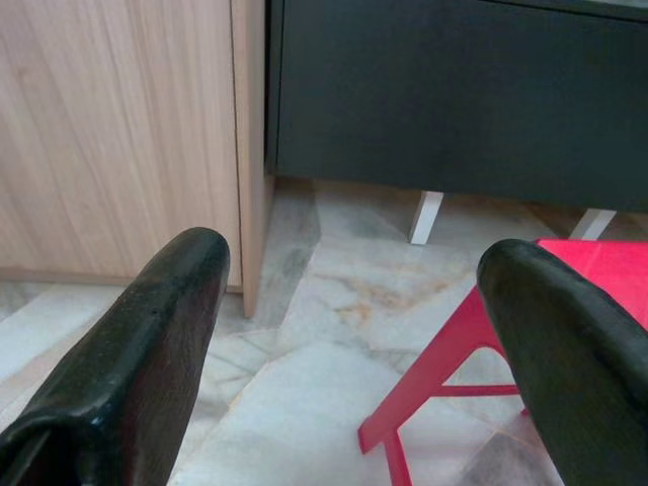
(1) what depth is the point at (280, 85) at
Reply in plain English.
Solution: It's 63.8 centimetres away.
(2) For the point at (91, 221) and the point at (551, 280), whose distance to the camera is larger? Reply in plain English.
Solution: The point at (91, 221), by depth.
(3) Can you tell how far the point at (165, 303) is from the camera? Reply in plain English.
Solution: Its depth is about 6.8 centimetres.
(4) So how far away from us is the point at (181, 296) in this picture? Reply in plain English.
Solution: About 7.2 centimetres from the camera.
